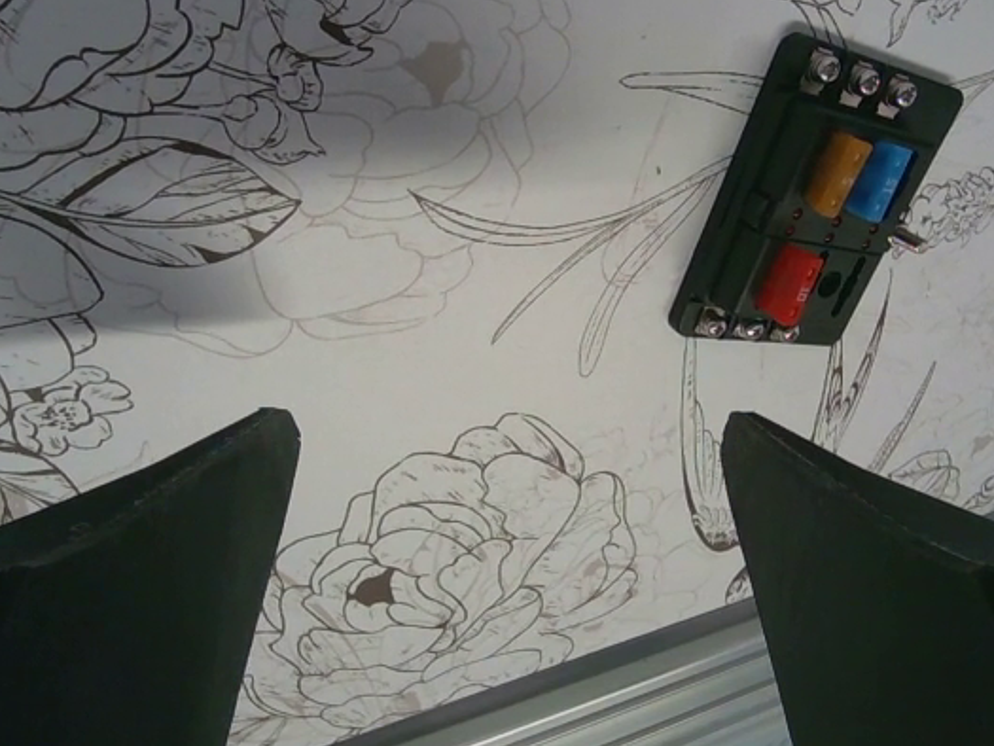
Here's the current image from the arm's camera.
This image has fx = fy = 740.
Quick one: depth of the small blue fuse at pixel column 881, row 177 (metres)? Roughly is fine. About 0.18 m from the camera.
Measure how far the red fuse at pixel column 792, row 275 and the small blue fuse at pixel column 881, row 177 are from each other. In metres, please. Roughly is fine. Best guess: 0.03 m.
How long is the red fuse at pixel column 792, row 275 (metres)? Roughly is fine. Estimated 0.02 m.
